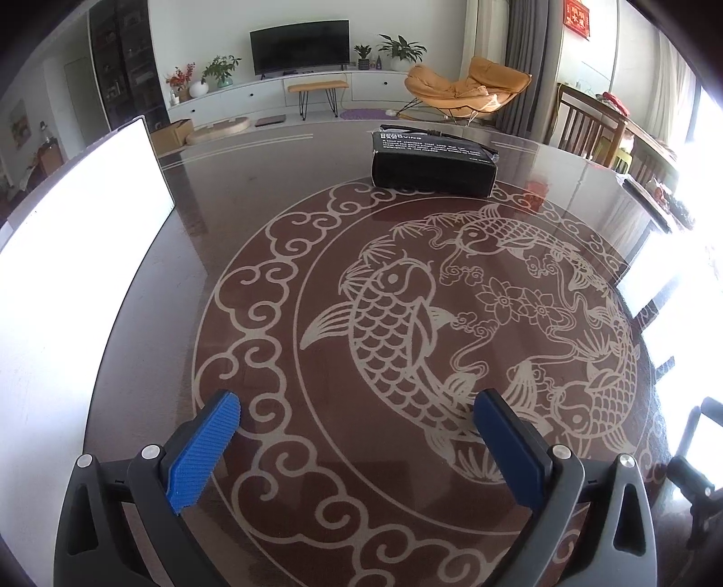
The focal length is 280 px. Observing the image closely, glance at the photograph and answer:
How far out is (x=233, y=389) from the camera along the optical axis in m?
0.108

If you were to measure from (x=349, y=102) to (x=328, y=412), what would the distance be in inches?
100.94

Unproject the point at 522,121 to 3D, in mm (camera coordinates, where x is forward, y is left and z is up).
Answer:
(1565, -1368, 1558)

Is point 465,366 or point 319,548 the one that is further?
point 465,366

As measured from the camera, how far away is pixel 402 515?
78 millimetres

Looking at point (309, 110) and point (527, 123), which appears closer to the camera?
point (527, 123)

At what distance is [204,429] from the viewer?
75 mm

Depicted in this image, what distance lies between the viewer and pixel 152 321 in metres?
0.131

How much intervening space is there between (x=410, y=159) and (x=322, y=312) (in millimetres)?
135

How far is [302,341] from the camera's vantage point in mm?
121

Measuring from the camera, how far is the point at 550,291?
13.9 centimetres

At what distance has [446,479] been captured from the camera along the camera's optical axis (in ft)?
0.279

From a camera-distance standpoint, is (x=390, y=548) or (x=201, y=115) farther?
(x=201, y=115)

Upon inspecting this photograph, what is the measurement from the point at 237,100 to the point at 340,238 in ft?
8.461

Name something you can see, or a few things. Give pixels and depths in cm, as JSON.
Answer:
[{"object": "black rectangular box", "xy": [432, 165], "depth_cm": 18.2}]

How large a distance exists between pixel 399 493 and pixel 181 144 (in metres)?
2.679

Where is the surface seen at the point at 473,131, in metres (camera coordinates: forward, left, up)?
(0.331, -0.181, 0.275)

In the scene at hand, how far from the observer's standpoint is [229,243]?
167 mm
